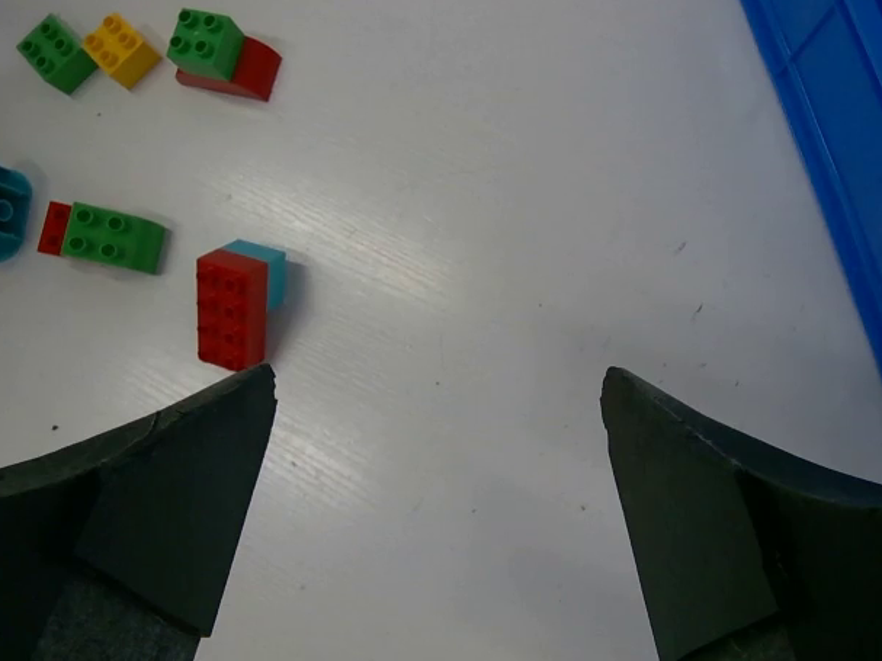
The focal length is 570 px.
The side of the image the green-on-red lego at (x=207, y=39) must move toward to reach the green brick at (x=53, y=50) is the left.
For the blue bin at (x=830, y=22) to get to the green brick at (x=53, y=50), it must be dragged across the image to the left.
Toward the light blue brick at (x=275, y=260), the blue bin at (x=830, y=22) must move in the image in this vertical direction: down.
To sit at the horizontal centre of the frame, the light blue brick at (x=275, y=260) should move right.
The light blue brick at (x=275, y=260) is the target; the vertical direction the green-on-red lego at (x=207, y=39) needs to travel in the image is down.
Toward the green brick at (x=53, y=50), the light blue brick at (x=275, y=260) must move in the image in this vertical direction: up.
